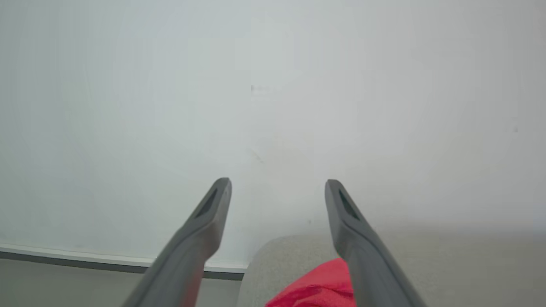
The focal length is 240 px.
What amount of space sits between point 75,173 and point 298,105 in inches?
22.37

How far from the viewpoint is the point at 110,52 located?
44.1 cm

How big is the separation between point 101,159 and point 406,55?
0.688m

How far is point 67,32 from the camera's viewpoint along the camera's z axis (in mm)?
426

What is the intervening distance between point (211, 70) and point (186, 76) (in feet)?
0.166

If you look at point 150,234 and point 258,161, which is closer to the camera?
point 258,161

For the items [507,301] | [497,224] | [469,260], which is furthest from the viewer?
[497,224]

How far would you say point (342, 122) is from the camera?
492mm

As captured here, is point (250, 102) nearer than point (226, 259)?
Yes

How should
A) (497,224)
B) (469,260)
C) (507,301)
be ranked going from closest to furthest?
(507,301), (469,260), (497,224)

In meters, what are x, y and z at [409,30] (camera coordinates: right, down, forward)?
(0.234, -0.211, 0.395)

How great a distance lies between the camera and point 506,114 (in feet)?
1.487

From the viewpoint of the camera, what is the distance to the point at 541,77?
16.26 inches

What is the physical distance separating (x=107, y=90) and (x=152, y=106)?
91 millimetres

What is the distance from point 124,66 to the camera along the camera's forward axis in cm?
45.4

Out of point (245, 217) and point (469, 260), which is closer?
point (469, 260)

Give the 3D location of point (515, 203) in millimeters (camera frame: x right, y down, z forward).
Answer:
(618, 128, 564)

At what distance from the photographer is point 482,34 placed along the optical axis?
15.24 inches

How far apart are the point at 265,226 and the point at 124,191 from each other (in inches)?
14.65

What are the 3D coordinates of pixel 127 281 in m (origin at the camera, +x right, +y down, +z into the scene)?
(-0.417, 0.366, 0.686)

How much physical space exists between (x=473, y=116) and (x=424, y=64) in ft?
0.534

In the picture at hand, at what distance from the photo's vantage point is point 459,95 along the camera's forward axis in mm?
444

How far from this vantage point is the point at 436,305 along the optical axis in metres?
0.330
